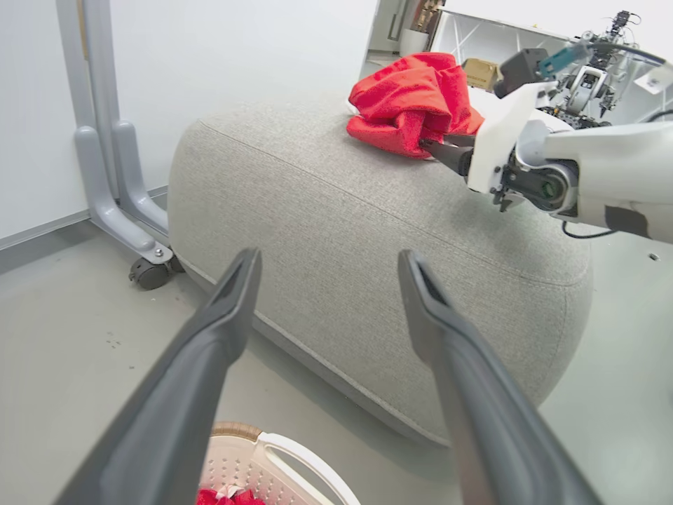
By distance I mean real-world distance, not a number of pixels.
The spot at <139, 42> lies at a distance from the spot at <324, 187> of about 48.1 cm.
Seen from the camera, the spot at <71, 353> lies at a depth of 47.9 cm.
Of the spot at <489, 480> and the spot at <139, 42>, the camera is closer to the spot at <489, 480>.
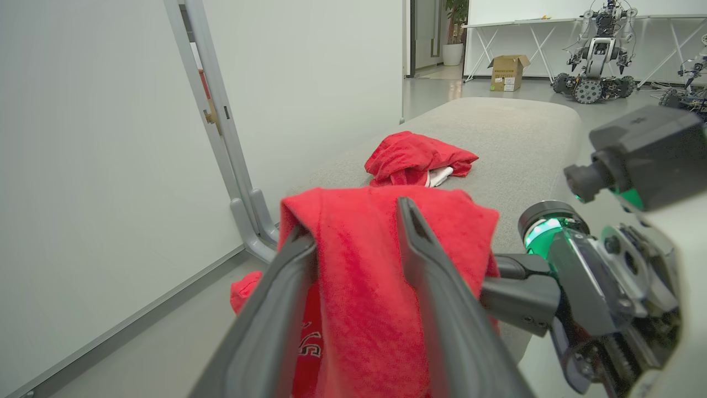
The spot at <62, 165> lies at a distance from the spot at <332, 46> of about 81.5 cm.
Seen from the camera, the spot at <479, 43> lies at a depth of 327.2 cm.
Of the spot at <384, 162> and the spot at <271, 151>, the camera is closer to the spot at <384, 162>.
